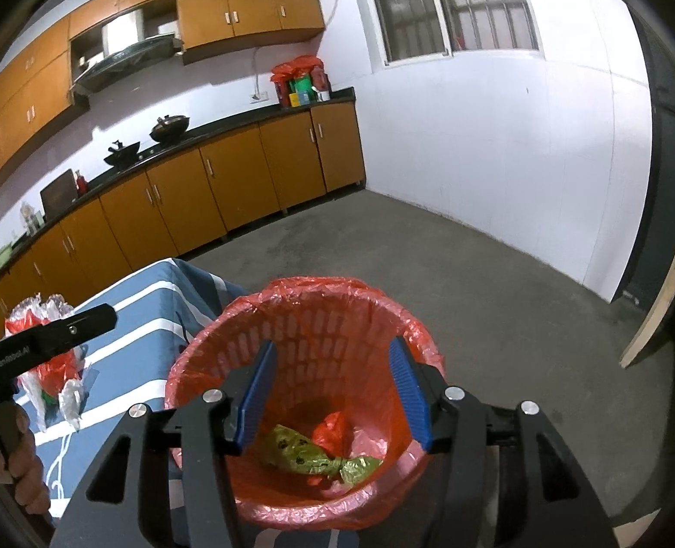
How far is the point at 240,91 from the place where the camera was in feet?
5.660

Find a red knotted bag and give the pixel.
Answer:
[334,432]

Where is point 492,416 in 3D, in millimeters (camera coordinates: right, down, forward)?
(49, 44, 64)

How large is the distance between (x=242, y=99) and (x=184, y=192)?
100.9 cm

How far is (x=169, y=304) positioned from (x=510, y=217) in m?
1.380

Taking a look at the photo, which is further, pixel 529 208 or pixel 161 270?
pixel 529 208

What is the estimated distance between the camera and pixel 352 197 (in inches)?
79.38

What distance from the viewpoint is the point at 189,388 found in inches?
9.48

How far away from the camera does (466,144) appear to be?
3.702ft

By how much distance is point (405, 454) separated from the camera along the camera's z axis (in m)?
0.152

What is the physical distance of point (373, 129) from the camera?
1696 millimetres

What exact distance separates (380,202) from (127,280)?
1674 mm

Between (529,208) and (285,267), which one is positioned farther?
(285,267)

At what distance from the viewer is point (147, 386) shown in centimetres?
23.2

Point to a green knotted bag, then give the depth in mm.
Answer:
[308,455], 326 mm

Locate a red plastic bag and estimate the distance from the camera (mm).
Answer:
(403, 323), 267 mm

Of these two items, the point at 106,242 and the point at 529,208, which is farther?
the point at 106,242

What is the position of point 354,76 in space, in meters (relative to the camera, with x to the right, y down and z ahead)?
(0.130, -1.448, 1.560)

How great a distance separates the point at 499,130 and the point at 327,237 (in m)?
1.108

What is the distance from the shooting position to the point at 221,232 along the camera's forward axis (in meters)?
1.698
